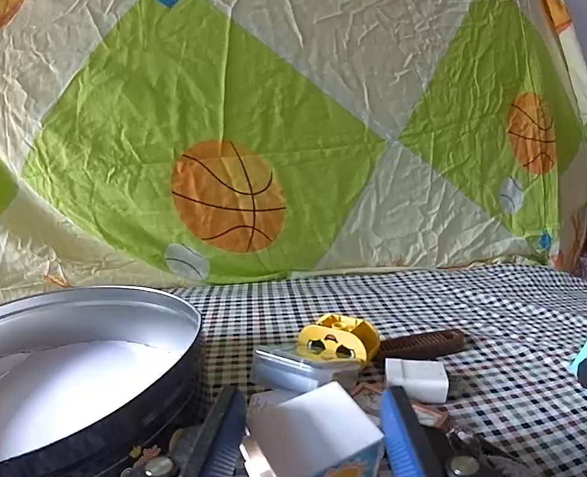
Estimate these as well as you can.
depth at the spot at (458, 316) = 407 mm.
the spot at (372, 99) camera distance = 515 mm.
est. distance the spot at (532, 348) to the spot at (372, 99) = 398 mm.
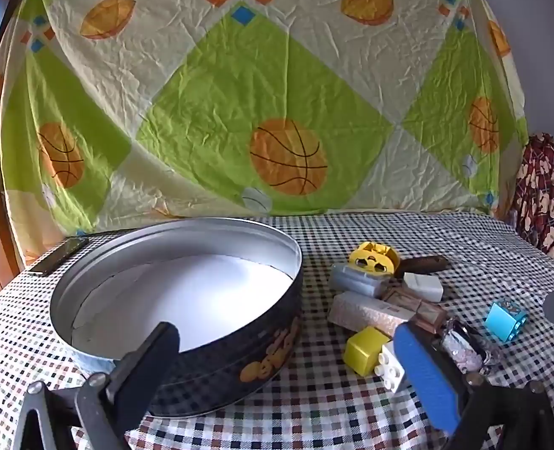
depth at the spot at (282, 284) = 300 mm.
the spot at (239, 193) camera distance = 536 mm.
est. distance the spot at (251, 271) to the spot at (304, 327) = 121 mm.
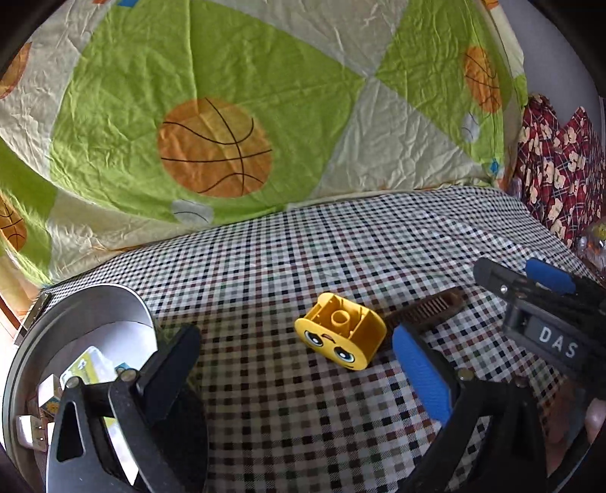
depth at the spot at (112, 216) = 300 mm.
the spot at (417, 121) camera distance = 306 mm.
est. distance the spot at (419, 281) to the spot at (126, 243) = 460 mm.
